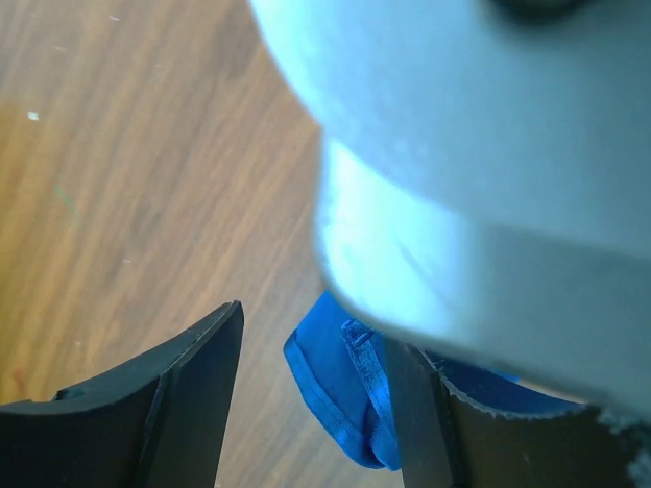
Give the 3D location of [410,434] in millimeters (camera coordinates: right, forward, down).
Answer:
(21, 98, 46)

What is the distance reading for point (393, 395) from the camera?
4.78 inches

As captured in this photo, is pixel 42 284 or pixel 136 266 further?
pixel 42 284

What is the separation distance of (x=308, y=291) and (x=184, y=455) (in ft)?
0.37

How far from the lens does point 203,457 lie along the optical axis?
10.3cm

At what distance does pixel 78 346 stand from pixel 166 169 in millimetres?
127

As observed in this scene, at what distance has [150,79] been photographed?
0.24 meters

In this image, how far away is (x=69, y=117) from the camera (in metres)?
0.26

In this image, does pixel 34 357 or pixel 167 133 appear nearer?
pixel 167 133

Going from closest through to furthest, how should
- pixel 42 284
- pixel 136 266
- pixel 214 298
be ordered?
1. pixel 214 298
2. pixel 136 266
3. pixel 42 284

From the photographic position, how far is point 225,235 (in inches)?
8.48

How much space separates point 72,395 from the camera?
69 millimetres

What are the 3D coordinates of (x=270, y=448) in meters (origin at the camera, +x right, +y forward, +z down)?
(-0.028, 0.203, 0.103)

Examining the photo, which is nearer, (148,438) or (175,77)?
(148,438)

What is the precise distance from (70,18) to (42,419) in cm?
30.3

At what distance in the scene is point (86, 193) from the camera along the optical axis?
254 millimetres

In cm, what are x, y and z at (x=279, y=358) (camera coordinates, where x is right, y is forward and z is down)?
(-2.3, 20.2, 5.7)

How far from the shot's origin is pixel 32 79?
0.28m

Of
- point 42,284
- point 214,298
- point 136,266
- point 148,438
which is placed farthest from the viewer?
point 42,284

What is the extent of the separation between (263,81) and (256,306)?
0.12m

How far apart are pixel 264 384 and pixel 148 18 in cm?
21.8

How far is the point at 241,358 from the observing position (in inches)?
8.28

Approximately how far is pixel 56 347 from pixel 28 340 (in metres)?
0.03
